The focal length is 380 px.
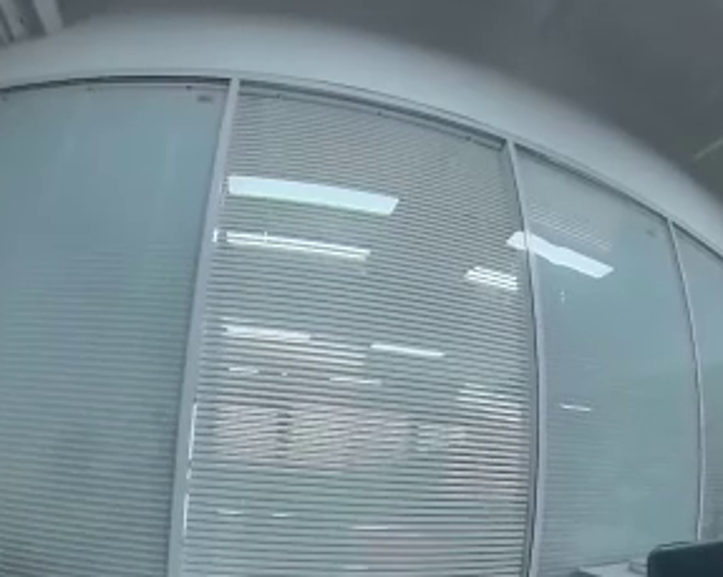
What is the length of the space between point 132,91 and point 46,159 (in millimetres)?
373

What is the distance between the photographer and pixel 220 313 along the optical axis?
920 millimetres

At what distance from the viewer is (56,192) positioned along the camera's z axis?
3.093ft

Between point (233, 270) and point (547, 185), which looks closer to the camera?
point (233, 270)

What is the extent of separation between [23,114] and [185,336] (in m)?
1.054

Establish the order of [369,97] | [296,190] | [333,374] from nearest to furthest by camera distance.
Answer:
[333,374]
[296,190]
[369,97]

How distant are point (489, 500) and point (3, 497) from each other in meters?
1.288

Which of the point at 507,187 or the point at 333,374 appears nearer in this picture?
the point at 333,374

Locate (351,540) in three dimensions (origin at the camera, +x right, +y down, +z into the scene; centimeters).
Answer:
(-0.5, 59.4, 77.5)

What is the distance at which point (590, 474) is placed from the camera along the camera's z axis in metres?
1.080

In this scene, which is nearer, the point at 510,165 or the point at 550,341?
the point at 550,341

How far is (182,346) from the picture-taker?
2.816 ft

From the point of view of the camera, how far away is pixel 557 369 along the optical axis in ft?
3.868

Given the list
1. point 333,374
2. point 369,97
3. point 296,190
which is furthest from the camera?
point 369,97

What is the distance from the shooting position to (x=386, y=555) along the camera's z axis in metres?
0.783

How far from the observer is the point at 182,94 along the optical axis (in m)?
1.213

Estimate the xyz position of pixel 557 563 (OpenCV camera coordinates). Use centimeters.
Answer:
(65.3, 78.0, 92.7)

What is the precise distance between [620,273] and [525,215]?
19.43 inches

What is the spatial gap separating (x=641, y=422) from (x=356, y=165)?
1332mm

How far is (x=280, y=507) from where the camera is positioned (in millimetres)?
759

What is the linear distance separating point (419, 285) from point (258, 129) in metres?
0.696

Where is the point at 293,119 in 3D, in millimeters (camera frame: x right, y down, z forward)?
(-205, -562, 1270)

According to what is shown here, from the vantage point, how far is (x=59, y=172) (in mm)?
973
